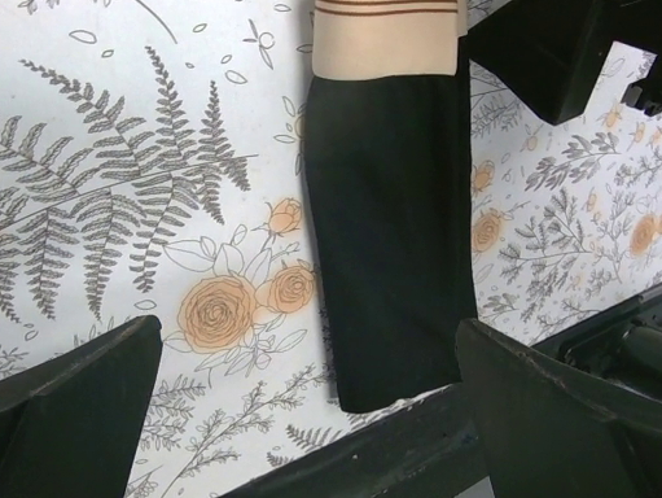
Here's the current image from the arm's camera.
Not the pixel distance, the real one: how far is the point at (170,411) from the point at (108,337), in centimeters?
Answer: It comes to 13.8 cm.
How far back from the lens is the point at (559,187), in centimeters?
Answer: I'd say 37.0 cm.
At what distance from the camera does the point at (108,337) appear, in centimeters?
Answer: Its depth is about 12.2 cm.
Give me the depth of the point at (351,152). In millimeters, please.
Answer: 248 mm or so.
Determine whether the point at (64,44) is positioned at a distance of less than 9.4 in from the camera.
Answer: Yes
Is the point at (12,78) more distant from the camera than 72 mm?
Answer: Yes
